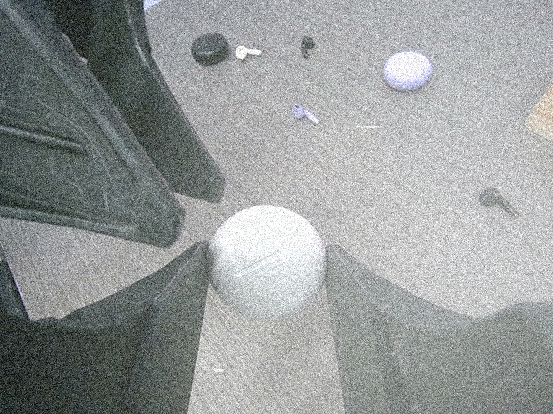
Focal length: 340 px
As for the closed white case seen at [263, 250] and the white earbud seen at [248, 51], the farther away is the white earbud.
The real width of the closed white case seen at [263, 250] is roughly 4.7cm.
